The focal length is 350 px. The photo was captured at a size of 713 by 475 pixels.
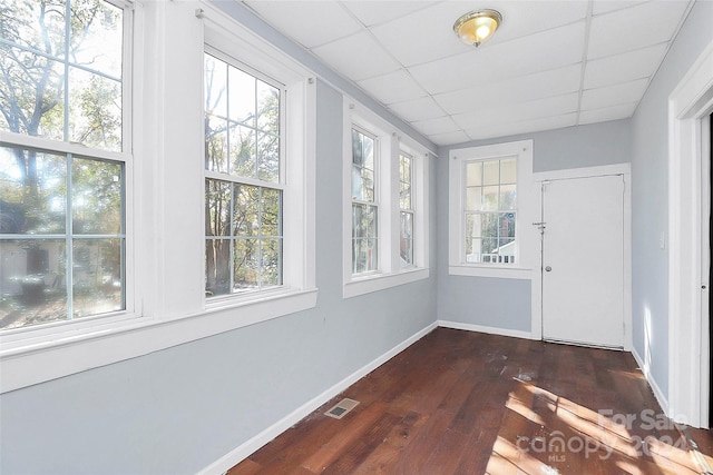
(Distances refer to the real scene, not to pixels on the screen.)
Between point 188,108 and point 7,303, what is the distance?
1105mm

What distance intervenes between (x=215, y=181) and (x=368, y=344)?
207 cm

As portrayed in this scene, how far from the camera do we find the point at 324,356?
8.87 feet

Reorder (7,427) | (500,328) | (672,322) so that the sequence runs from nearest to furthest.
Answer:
(7,427)
(672,322)
(500,328)

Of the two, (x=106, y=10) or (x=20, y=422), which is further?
(x=106, y=10)

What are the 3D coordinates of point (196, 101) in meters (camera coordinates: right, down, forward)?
(-0.83, -0.70, 1.79)

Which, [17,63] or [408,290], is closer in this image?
[17,63]

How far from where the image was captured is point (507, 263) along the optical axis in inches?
181

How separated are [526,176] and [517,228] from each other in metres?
0.68

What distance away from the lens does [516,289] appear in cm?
448

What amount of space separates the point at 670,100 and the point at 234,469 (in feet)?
12.1

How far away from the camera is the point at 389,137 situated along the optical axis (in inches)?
146

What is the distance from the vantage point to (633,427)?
2361 mm

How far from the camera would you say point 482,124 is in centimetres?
403

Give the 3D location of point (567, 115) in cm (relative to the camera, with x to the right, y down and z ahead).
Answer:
(230, -133, 376)

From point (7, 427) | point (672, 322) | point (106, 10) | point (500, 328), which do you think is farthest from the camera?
point (500, 328)

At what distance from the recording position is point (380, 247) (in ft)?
12.3

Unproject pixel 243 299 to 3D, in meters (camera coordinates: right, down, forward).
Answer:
(-0.69, 0.38, 2.10)

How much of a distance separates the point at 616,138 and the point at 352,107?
3136mm

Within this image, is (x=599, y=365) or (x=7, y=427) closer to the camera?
(x=7, y=427)

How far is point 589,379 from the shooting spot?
3.14 meters

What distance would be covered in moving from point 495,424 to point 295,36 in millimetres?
2993

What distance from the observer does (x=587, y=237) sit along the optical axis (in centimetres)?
408
